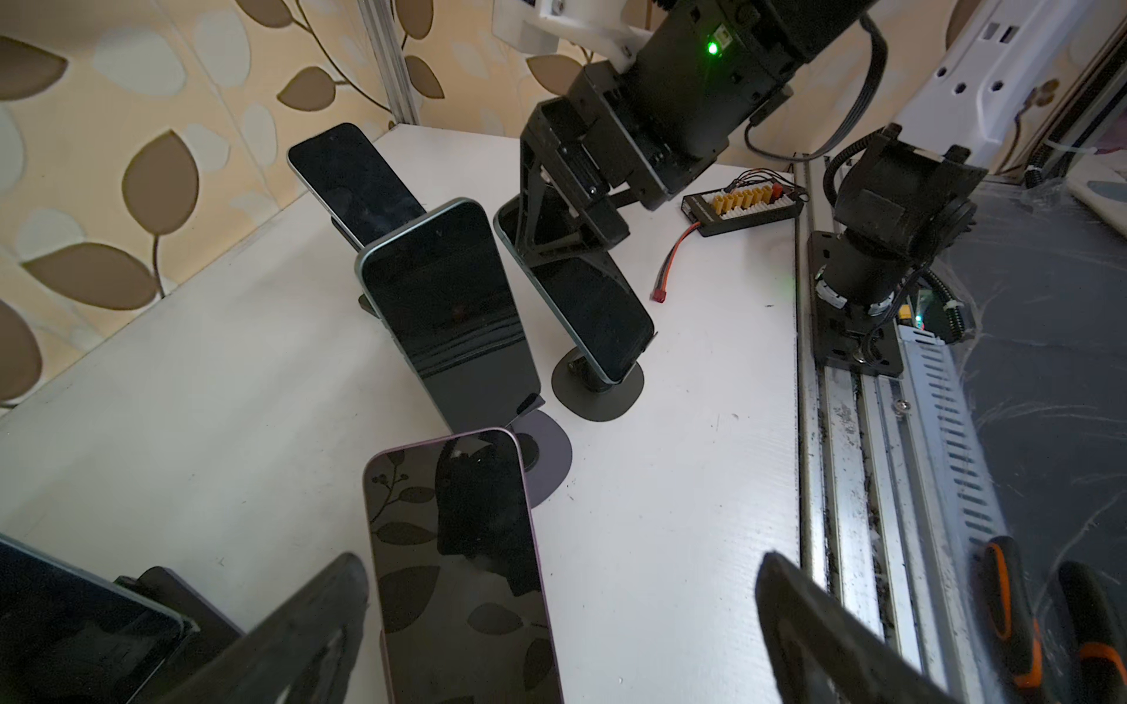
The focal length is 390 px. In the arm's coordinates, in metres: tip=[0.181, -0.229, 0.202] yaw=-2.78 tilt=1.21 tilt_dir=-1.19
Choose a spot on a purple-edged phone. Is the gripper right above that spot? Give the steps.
Purple-edged phone: pixel (456, 567)
Going straight down, the gripper lands at: (580, 669)
Offset right in the image ~ -0.051 m
Offset up in the image ~ 0.024 m
Image right, in the arm's axes = (cos(yaw), sin(yaw)) = (cos(-2.78), sin(-2.78)) = (-0.935, -0.354)
Image up, in the arm's axes = (-sin(yaw), cos(yaw)) = (0.354, -0.935)
Move = offset right * image right + offset up * image up = -0.051 * (-0.935, -0.354) + 0.024 * (0.354, -0.935) = (0.056, -0.004) m
Goal = tip + move = (0.181, -0.229) + (0.056, -0.004) = (0.237, -0.233) m
Distance to move = sqrt(0.056**2 + (-0.004)**2) = 0.056 m
Lined up (within 0.02 m)? 0.056 >= 0.02, so no
